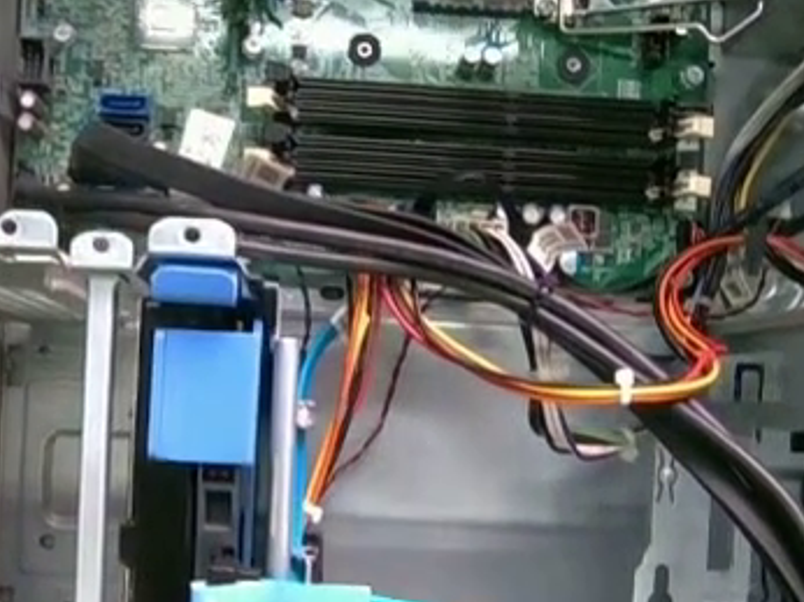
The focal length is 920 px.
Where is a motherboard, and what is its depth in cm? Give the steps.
Position in the image: (328, 24)
Edges: (21, 36), (710, 73)
Apparent size = sqrt((710 - 21)^2 + (73 - 36)^2) = 690 px
True size: about 24.2 cm
Distance = focal length * true size / apparent size = 920 * 24.2 / 690 = 32.3 cm
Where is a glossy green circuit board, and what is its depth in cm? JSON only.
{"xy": [121, 15], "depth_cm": 31.9}
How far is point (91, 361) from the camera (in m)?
0.18
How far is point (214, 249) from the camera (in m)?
0.18
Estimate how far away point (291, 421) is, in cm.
19.5
